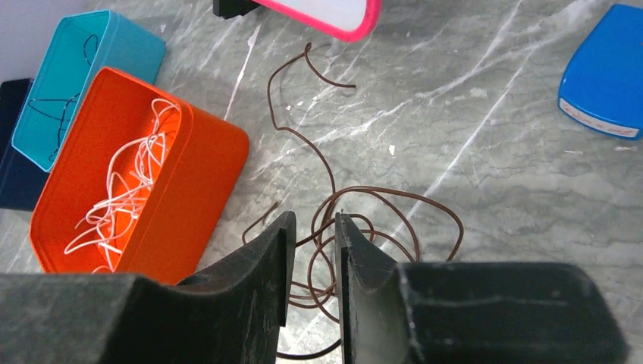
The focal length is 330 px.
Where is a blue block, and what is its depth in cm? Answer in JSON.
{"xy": [601, 83], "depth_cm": 12.8}
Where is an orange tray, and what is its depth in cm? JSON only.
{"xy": [164, 244], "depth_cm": 23.3}
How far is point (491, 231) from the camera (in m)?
0.155
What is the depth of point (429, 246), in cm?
16.9
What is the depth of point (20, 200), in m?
0.445
